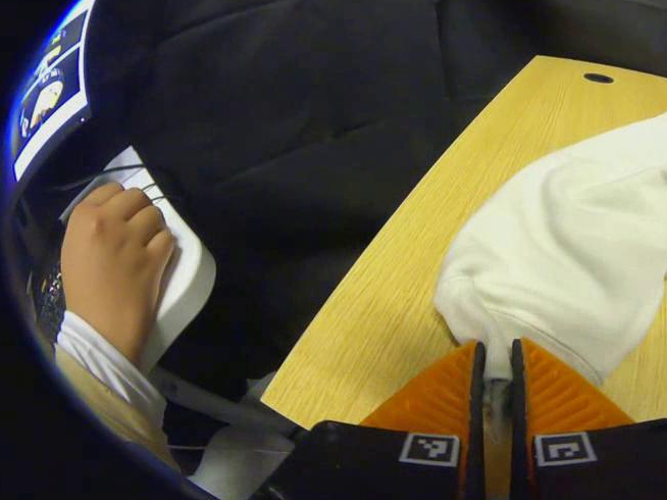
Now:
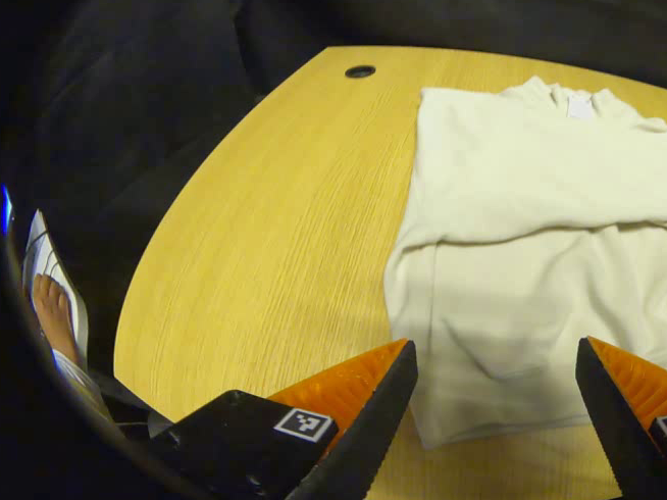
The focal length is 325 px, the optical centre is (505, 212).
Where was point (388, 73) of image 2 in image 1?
[626, 83]
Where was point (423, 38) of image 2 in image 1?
[636, 61]
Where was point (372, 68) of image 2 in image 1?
[607, 77]
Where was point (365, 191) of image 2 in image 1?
out of view
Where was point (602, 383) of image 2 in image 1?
on the gripper
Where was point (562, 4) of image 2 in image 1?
out of view
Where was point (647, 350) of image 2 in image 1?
out of view
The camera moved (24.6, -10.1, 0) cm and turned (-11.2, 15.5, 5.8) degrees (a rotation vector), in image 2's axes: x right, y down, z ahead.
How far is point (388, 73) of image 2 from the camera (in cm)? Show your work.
In image 1: (626, 83)
Lens distortion: too large to triangulate
Depth by eye ≈ 47.2 cm
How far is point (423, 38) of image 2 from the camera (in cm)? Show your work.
In image 1: (636, 61)
Lens distortion: too large to triangulate
Depth by eye ≈ 55.6 cm
